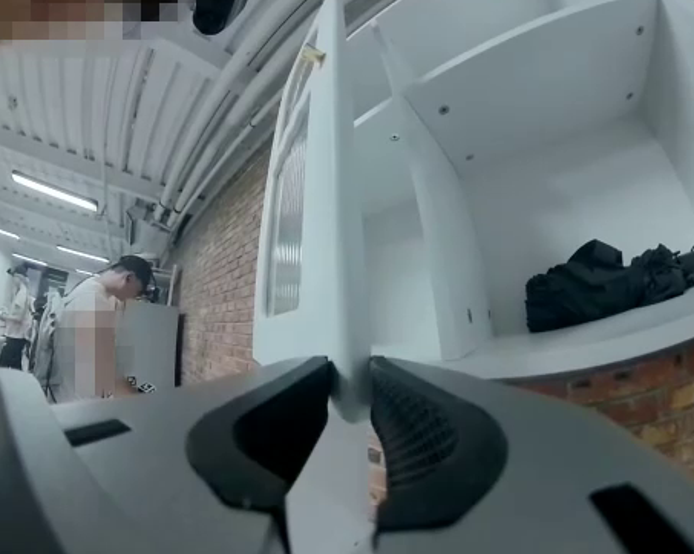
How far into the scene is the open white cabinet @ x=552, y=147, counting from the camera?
0.9 feet.
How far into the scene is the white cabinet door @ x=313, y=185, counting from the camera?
0.5 feet.
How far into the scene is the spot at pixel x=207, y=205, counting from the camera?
6.9 feet.
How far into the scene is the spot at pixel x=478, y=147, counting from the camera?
1.1 feet.
